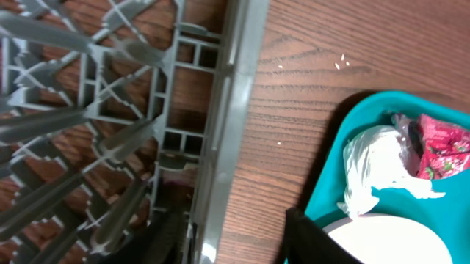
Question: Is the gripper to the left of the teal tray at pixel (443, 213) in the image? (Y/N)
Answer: Y

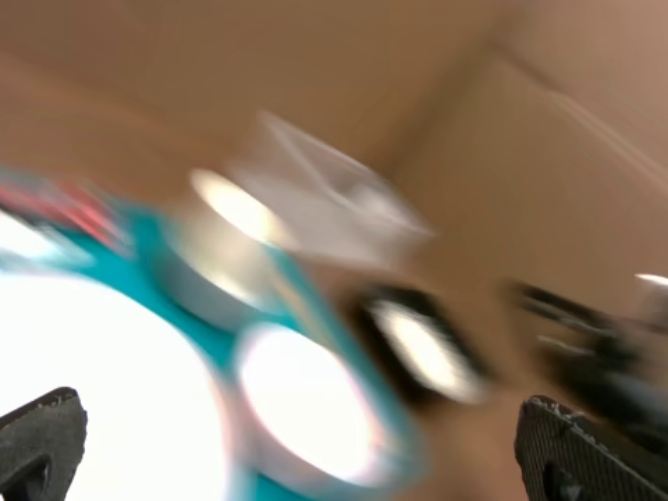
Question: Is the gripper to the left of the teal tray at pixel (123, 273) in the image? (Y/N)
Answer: N

